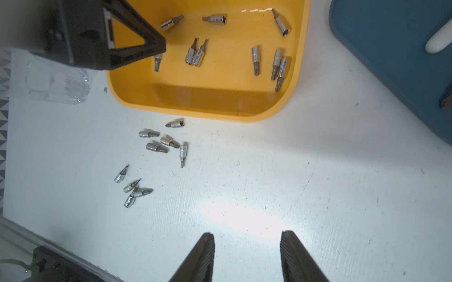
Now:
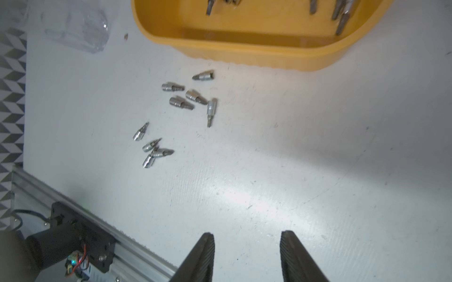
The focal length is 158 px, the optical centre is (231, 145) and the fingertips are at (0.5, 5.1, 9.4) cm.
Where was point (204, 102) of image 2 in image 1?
[177, 146]
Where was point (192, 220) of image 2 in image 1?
[173, 253]
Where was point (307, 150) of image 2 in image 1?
[265, 183]
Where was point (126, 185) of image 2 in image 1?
[109, 225]
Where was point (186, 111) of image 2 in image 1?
[162, 153]
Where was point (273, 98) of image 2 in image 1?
[234, 140]
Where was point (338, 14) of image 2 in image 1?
[275, 76]
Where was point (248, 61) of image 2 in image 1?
[211, 118]
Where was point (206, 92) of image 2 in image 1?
[178, 137]
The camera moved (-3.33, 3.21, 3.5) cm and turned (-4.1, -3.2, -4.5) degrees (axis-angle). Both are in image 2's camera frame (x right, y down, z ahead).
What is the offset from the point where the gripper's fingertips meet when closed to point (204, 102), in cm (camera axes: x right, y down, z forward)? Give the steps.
Match in image 1: (177, 146)
Lens distortion: small, but non-square pixels can throw off triangulation
Estimated depth ≈ 21.3 cm
Right of the camera ≈ -3.6 cm
Down from the camera ≈ -5.4 cm
Offset = (right, down, depth) - fingertips = (-3.6, -5.4, 21.3) - (0.5, 5.1, 9.4) = (-4.1, -10.5, 11.9) cm
Between the fingers? no
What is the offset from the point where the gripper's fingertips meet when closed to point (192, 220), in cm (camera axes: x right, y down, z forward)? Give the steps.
Match in image 1: (173, 253)
Lens distortion: small
Corrected for the turn = (173, 253) rotated by (4.1, 3.2, 4.5) degrees = (178, 231)
Disparity in x = 178 - 192 = -14 px
Pixels from centre = 178 - 231 = -53 px
Depth = (focal length · move right - pixels from centre · move ahead) / disparity = (158 · (-3.33) - (-53) · 3.5) / (-14) = (-526.14 - (-185.5)) / (-14) = -340.64 / (-14) = 24.3 cm
Right of the camera ≈ -5.9 cm
Down from the camera ≈ 10.8 cm
Offset = (right, down, depth) - fingertips = (-5.9, 10.8, 24.3) - (0.5, 5.1, 9.4) = (-6.4, 5.7, 14.9) cm
Between the fingers? no
